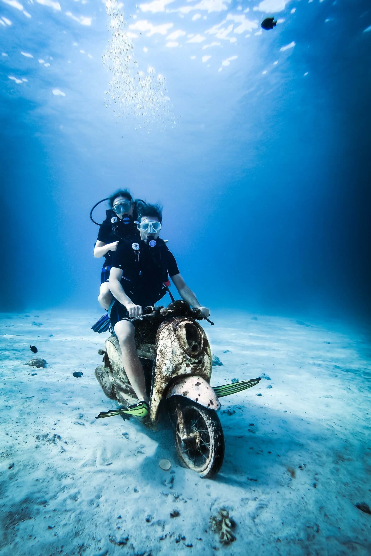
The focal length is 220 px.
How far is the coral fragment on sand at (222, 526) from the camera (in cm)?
147.8
